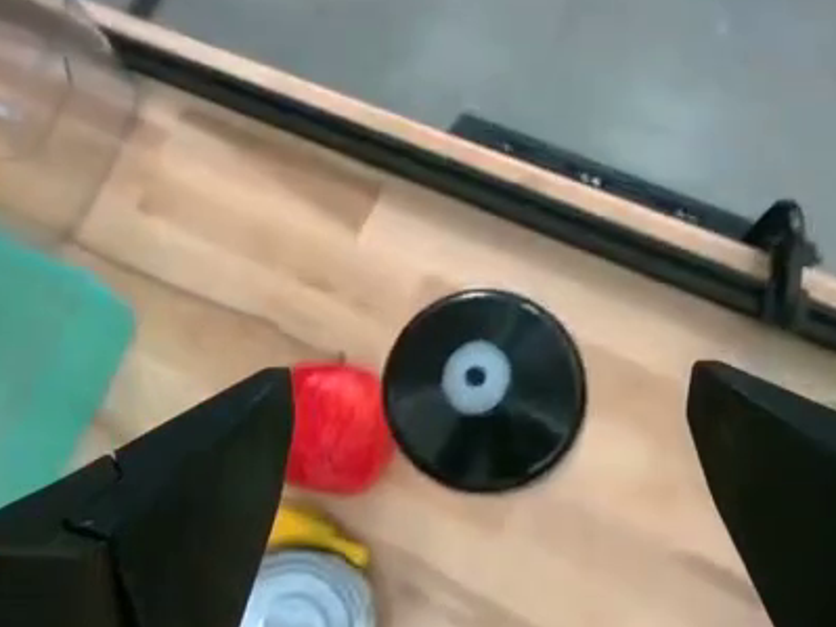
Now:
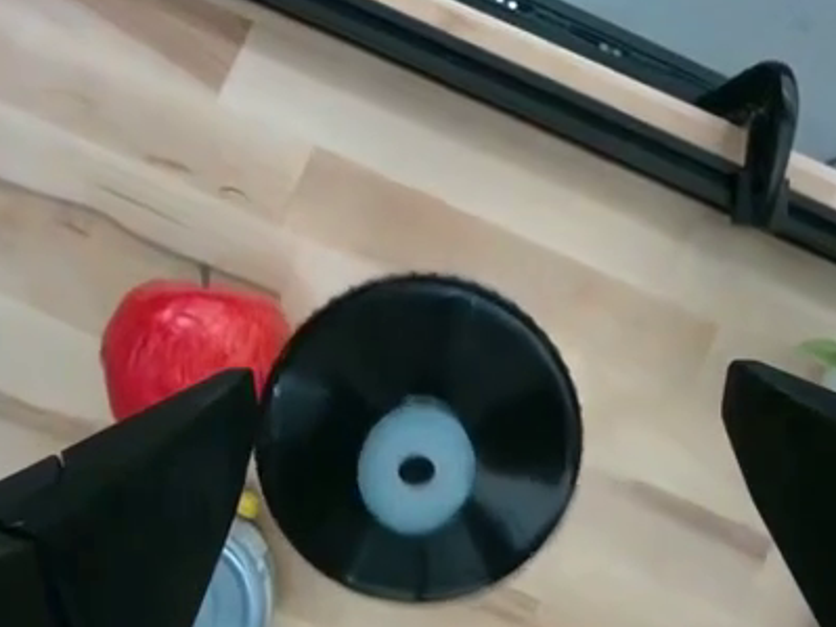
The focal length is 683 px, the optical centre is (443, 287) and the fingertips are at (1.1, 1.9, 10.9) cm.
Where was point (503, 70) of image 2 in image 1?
[570, 213]
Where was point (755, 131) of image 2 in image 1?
[776, 253]
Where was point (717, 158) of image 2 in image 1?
[746, 275]
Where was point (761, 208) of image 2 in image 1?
[783, 312]
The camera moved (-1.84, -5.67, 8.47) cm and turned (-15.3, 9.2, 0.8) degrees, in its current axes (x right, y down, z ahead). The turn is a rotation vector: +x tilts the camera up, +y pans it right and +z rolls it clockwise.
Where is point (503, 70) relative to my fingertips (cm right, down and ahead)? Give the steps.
Same point in image 1: (570, 213)
Lens distortion: small
Without the rotation = (570, 213) rotated by (15.3, -9.2, -0.8) degrees = (461, 20)
Parallax in y = 20 - 70 = -50 px
Pixels from centre = 20 - 287 = -267 px
Depth = (focal length · move down - pixels from centre · move ahead) / parallax = (683 · (-5.67) - (-267) · 8.47) / (-50) = (-3872.61 - (-2261.49)) / (-50) = -1611.12 / (-50) = 32.2 cm
Right of the camera = (x - centre x) · depth / focal length = (503 - 443) · 32.2 / 683 = 2.8 cm
Down from the camera = (y - centre y) · depth / focal length = (70 - 287) · 32.2 / 683 = -10.2 cm
Offset = (right, down, depth) - fingertips = (2.8, -10.2, 32.2) - (1.1, 1.9, 10.9) = (1.7, -12.1, 21.3) cm
Between the fingers? no
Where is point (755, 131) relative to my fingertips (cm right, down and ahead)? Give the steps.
Same point in image 1: (776, 253)
Lens distortion: small
Without the rotation = (776, 253) rotated by (15.3, -9.2, -0.8) degrees = (660, 67)
Parallax in x = 660 - 755 = -95 px
Pixels from centre = 660 - 443 = 217 px
Depth = (focal length · move right - pixels from centre · move ahead) / parallax = (683 · (-1.84) - 217 · 8.47) / (-95) = (-1256.72 - 1837.99) / (-95) = -3094.71 / (-95) = 32.6 cm
Right of the camera = (x - centre x) · depth / focal length = (755 - 443) · 32.6 / 683 = 14.9 cm
Down from the camera = (y - centre y) · depth / focal length = (131 - 287) · 32.6 / 683 = -7.4 cm
Offset = (right, down, depth) - fingertips = (14.9, -7.4, 32.6) - (1.1, 1.9, 10.9) = (13.8, -9.3, 21.7) cm
Between the fingers? no
